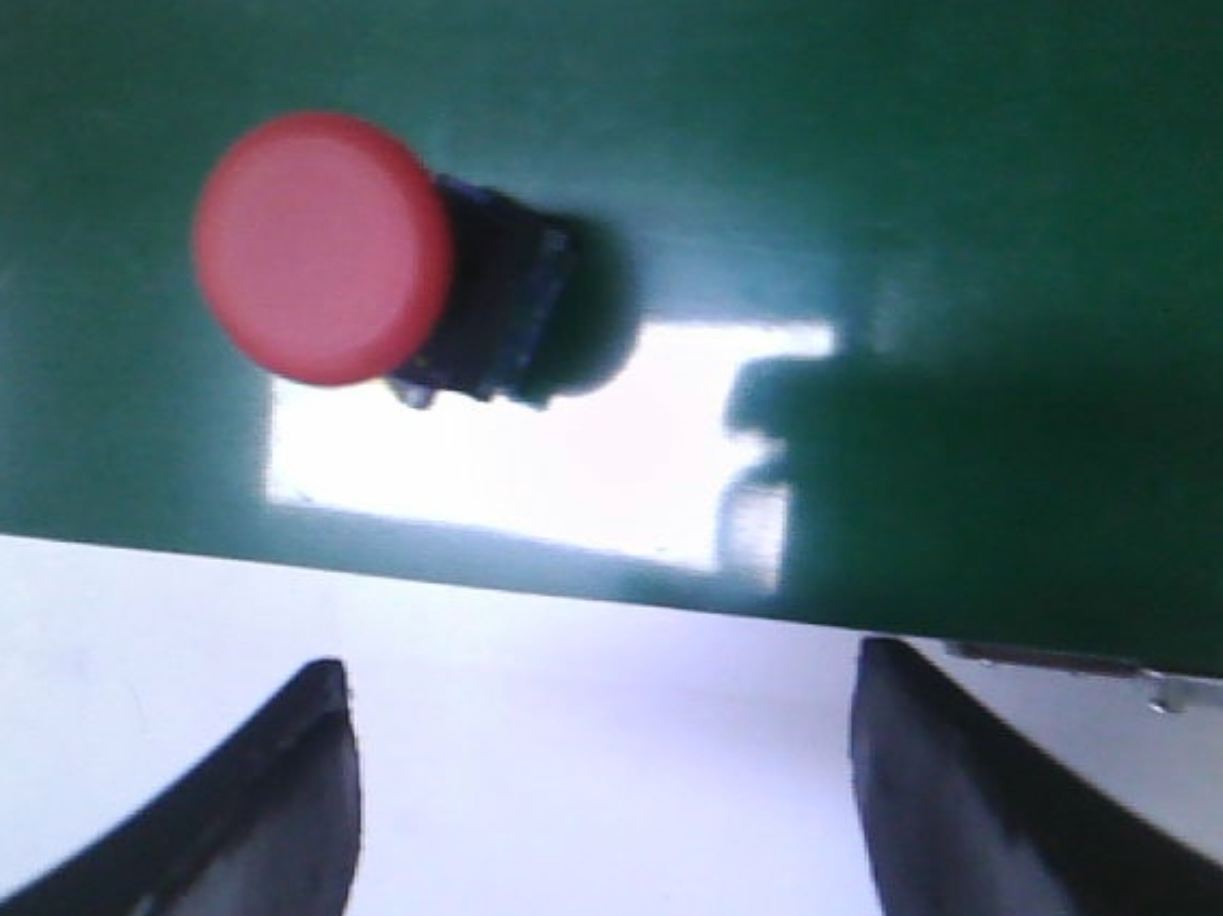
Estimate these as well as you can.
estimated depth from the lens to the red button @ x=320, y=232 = 15.4 cm
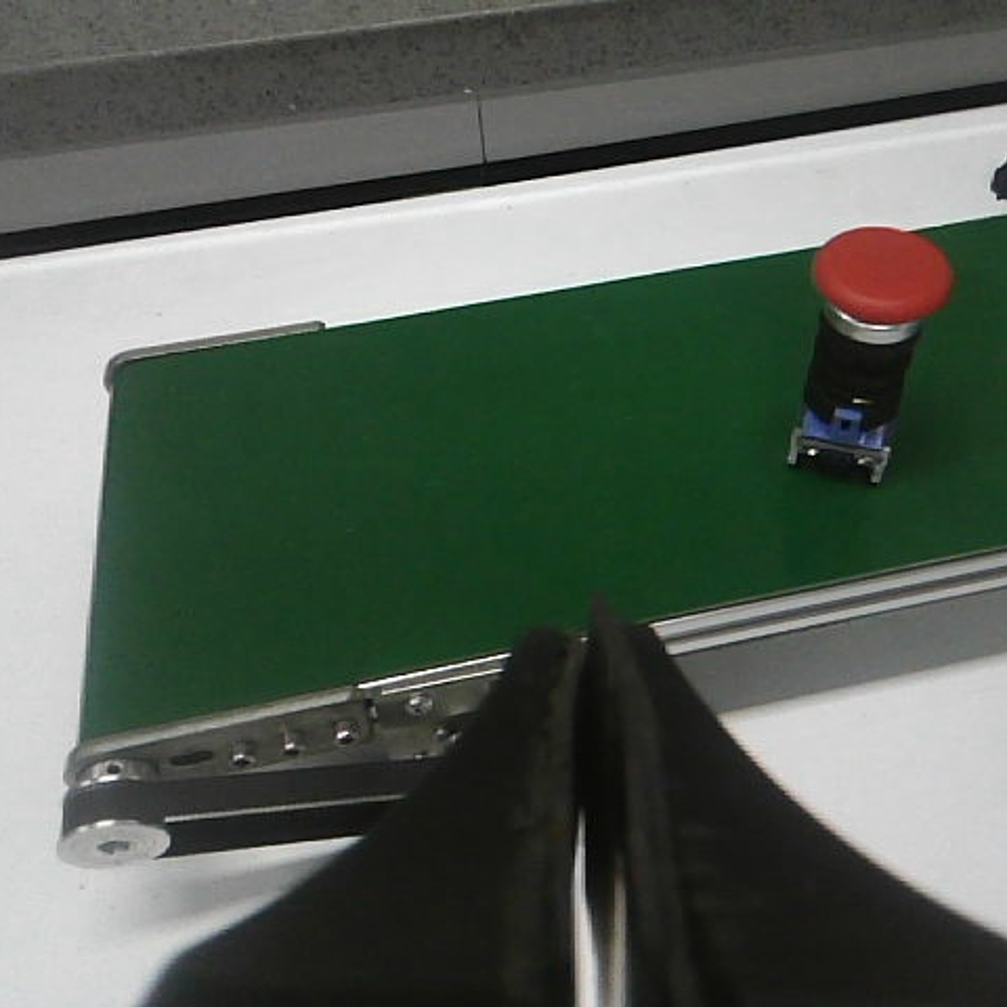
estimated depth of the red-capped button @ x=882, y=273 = 27.1 cm
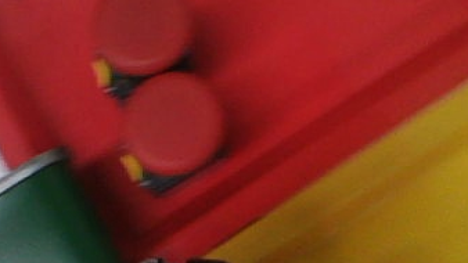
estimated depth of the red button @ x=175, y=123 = 24.6 cm
